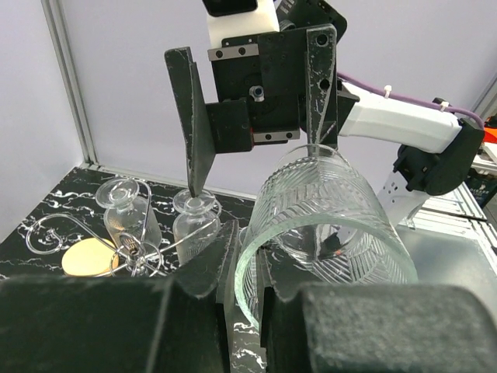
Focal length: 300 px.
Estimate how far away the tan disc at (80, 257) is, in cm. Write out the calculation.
True size ≈ 9.9 cm
Endpoints: (63, 257), (111, 257)
Apparent size = 111 - 63 = 48 px
Distance = focal length × true size / apparent size = 300 × 9.9 / 48 = 61.9 cm
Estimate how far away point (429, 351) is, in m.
0.029
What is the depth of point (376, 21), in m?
0.625
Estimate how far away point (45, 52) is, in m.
0.718
